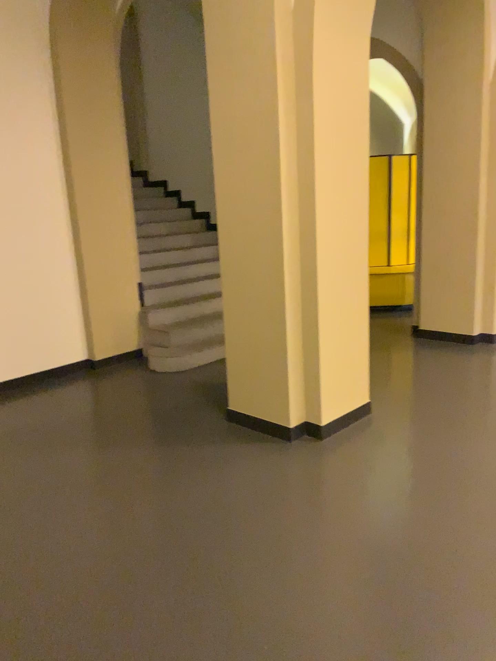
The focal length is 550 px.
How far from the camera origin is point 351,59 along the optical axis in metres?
3.12

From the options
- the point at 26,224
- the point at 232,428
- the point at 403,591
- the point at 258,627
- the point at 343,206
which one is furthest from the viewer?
the point at 26,224

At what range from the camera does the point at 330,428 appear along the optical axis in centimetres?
343

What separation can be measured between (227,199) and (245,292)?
22.3 inches

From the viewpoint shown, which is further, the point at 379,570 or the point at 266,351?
the point at 266,351

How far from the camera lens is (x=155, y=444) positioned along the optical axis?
3367 millimetres

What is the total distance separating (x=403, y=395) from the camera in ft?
13.1

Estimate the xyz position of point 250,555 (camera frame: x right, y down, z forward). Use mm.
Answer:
(15, 948, 2246)

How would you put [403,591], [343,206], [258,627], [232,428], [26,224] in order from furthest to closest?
[26,224], [232,428], [343,206], [403,591], [258,627]

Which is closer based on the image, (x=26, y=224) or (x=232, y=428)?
(x=232, y=428)

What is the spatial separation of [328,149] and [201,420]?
191 cm

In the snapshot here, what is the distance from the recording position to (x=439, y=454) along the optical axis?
3.05 metres

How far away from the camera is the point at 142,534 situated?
2.43 meters

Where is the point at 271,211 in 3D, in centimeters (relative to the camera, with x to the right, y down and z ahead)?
(14, -63, 312)

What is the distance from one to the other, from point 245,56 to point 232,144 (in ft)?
1.52

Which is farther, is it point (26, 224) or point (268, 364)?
point (26, 224)

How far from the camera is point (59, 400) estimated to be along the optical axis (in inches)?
167

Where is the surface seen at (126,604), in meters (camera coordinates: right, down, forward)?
(-0.44, 1.02, 2.00)

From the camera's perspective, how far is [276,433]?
3.41 m

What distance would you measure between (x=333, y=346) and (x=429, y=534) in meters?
1.31

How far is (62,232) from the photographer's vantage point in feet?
15.8

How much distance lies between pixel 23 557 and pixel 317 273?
2067 mm

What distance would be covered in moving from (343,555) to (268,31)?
8.42ft
